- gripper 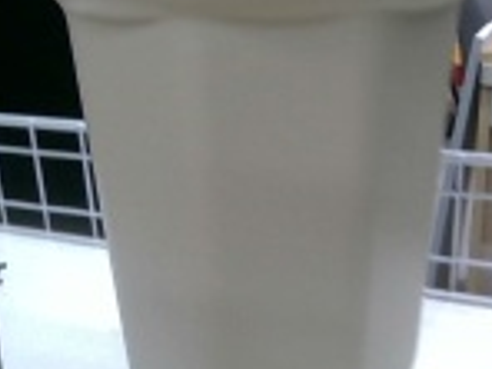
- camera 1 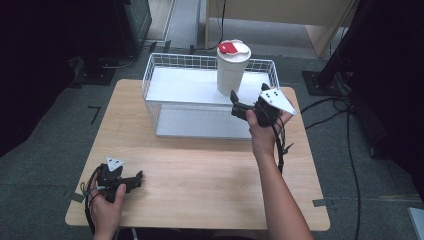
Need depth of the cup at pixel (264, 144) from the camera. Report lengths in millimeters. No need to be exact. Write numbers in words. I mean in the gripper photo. One hundred thirty-one millimetres
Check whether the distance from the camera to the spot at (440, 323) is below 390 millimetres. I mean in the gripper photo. Yes
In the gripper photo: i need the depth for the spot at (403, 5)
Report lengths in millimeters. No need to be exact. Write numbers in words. One hundred twenty-five millimetres
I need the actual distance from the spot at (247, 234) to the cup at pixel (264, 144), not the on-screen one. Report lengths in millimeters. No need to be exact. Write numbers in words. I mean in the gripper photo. Eighteen millimetres
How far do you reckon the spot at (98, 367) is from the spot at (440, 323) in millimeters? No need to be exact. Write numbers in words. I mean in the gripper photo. One hundred ten millimetres
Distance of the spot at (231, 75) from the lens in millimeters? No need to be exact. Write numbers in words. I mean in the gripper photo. One hundred twenty-six millimetres
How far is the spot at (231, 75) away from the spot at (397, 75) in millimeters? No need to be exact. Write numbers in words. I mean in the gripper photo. Thirty-one millimetres
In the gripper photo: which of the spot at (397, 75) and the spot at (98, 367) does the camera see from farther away The spot at (98, 367)
